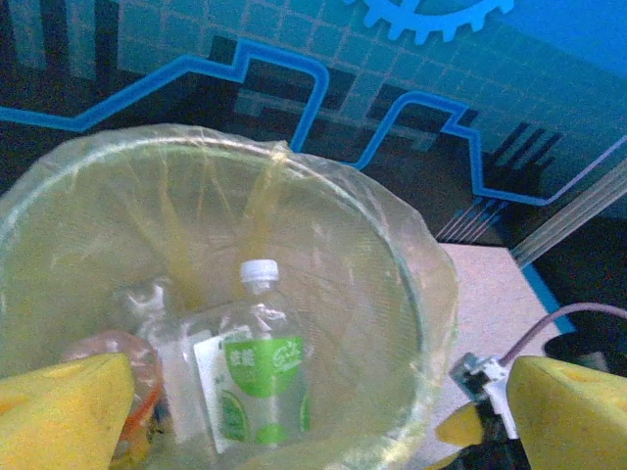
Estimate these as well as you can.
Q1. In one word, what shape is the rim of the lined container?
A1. Round

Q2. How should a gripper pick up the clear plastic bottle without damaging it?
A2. Grip it gently around the body so that the thin plastic isn't crushed.

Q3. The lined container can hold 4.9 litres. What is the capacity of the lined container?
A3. 4.9 litres

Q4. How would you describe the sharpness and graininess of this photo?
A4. The photo is somewhat soft and grainy.

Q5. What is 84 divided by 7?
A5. 12

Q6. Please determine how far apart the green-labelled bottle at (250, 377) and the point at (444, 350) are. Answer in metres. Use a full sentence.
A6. The segment joining the green-labelled bottle at (250, 377) and the point at (444, 350) has a length of 0.139 metres.

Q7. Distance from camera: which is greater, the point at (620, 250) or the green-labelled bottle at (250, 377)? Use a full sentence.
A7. Out of the point at (620, 250) and the green-labelled bottle at (250, 377), the one further from the camera is the point at (620, 250).

